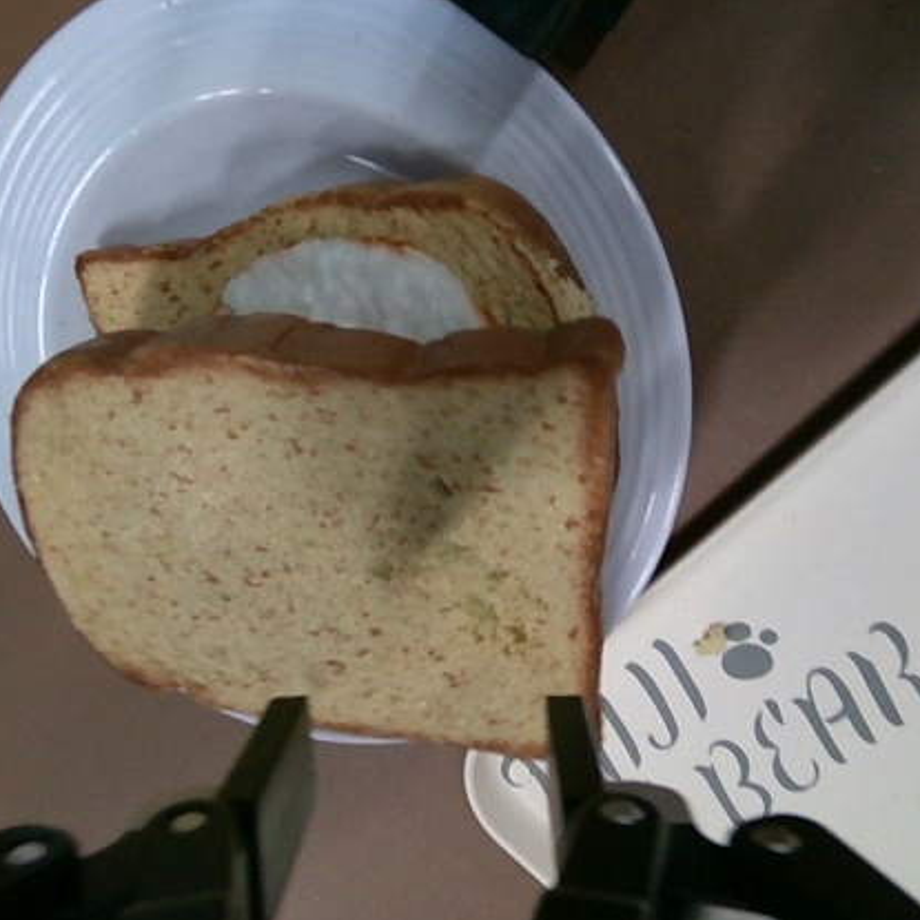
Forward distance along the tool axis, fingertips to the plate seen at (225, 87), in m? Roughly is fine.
around 0.07 m

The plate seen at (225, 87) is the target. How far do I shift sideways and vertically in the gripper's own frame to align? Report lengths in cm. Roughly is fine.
5 cm to the left, then 14 cm up

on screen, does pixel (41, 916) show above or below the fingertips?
below

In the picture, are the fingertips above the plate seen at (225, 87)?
no

